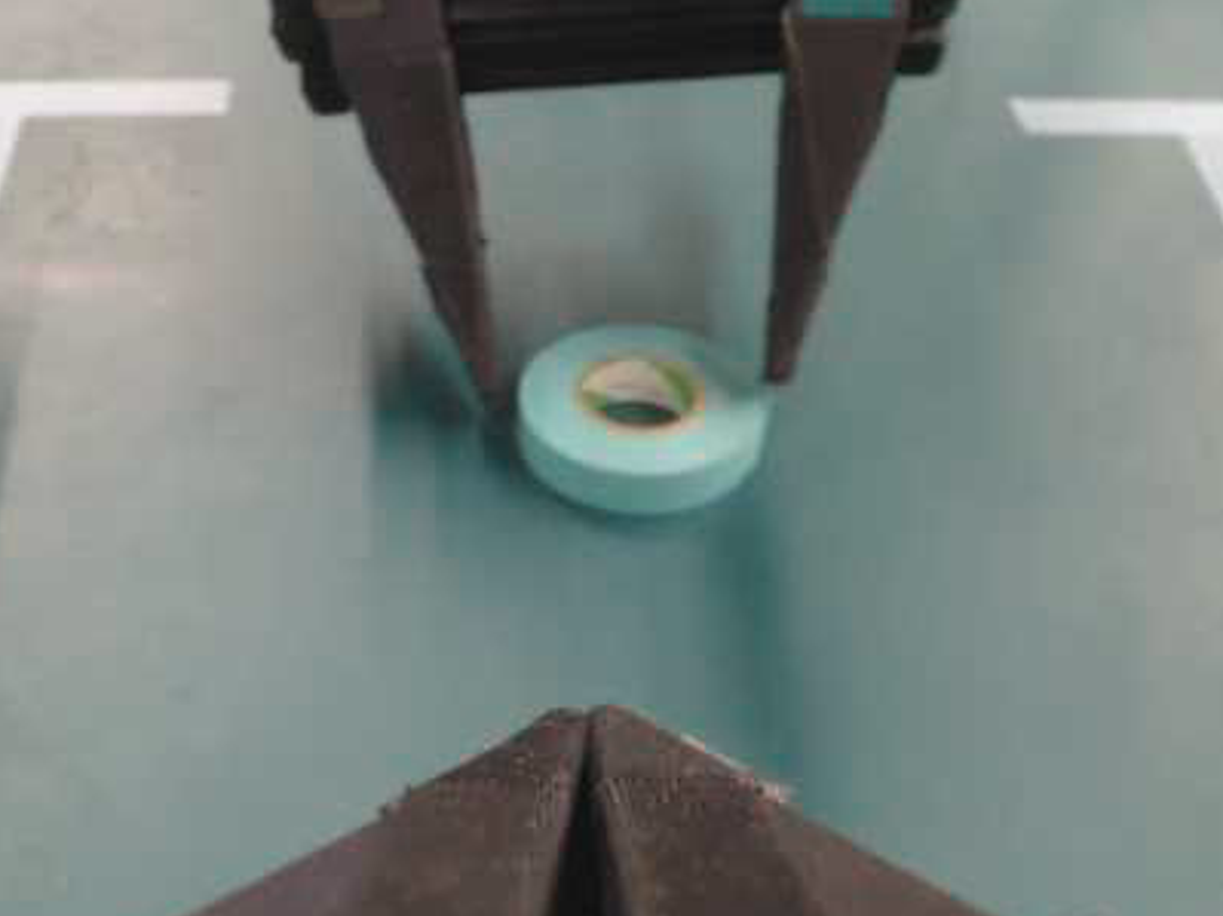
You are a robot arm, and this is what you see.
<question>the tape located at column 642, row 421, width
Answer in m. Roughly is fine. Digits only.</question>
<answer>0.05</answer>
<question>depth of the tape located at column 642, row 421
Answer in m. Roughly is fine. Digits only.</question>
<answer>0.43</answer>
